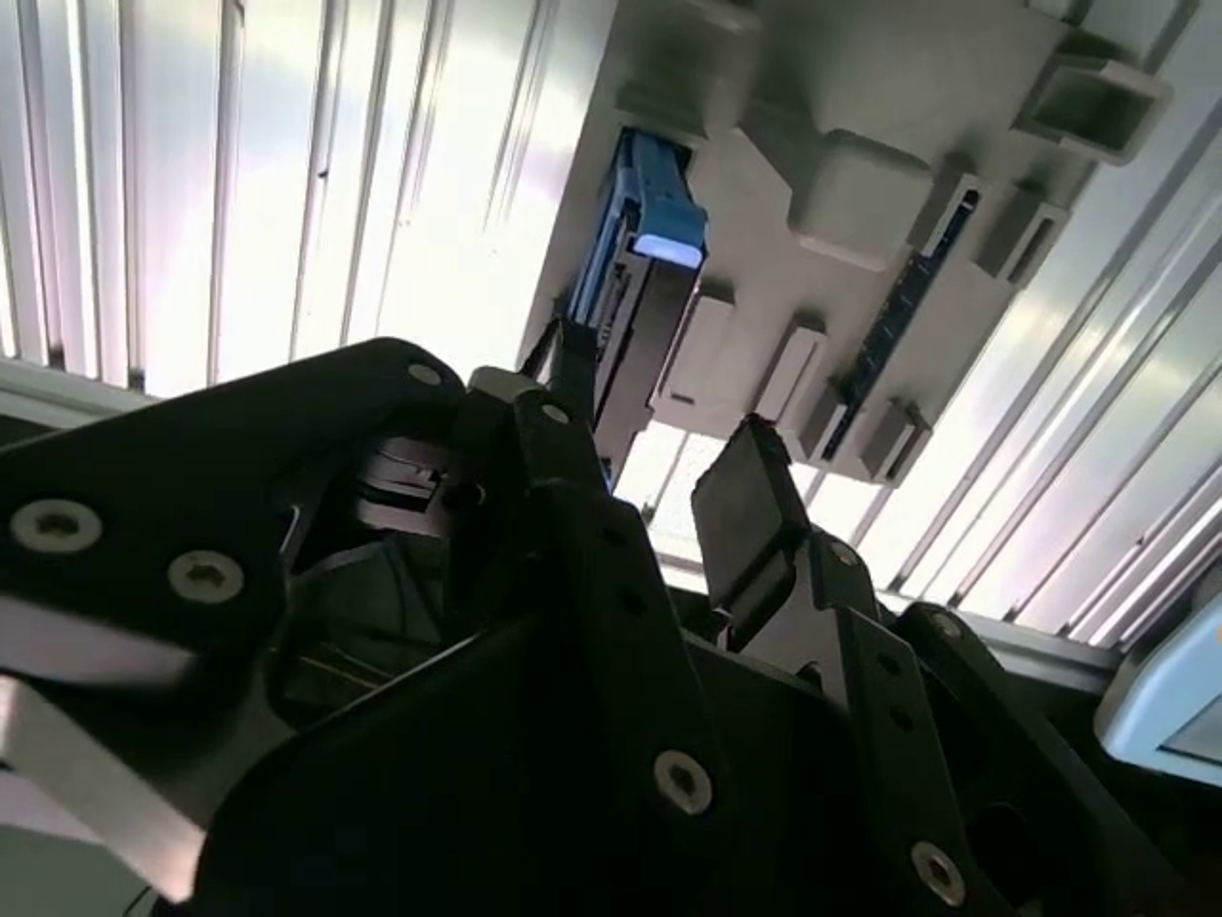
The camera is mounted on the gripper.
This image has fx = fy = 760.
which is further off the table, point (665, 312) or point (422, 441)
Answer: Point (422, 441)
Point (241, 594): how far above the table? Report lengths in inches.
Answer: 11.8 inches
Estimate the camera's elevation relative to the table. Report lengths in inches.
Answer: 13.7 inches
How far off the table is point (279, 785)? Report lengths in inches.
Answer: 12.3 inches
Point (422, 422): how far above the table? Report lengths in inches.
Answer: 10.2 inches
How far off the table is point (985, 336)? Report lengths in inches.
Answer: 0.0 inches
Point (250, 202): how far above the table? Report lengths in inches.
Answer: 0.0 inches
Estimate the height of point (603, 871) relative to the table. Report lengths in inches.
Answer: 12.4 inches
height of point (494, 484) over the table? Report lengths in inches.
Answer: 10.2 inches
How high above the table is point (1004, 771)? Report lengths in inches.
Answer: 11.3 inches
